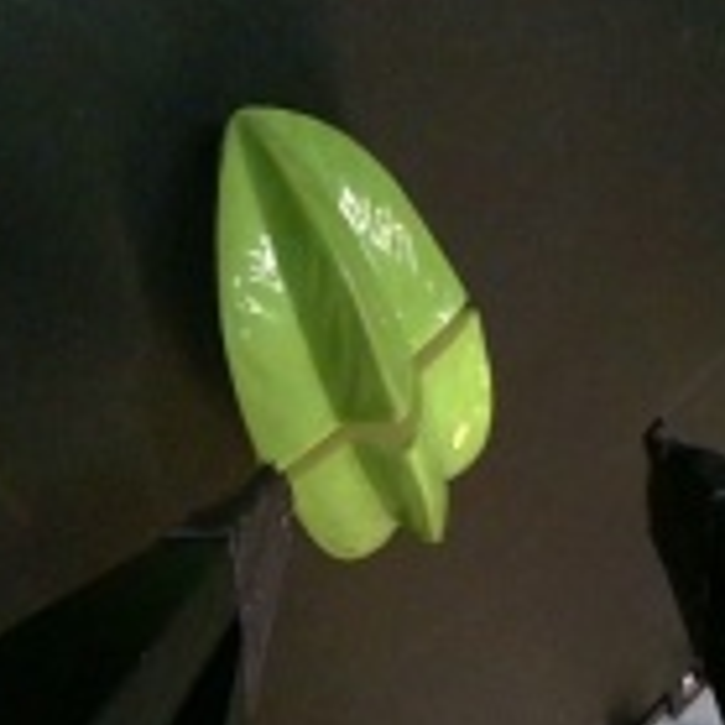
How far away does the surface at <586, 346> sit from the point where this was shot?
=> around 20.0 centimeters
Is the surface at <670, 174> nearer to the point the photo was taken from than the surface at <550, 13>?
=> no
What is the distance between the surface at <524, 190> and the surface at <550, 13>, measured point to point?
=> around 2.8 centimeters
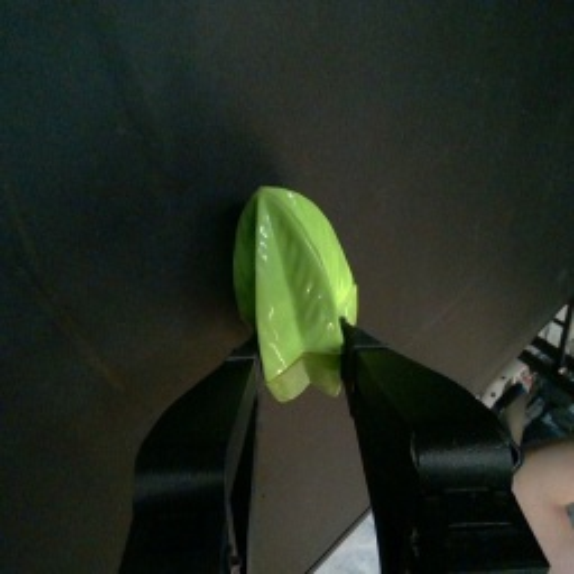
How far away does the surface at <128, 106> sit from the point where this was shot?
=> around 10.7 centimeters
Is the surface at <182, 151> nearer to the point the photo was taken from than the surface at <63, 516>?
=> yes
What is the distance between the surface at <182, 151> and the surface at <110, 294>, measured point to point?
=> around 4.6 centimeters
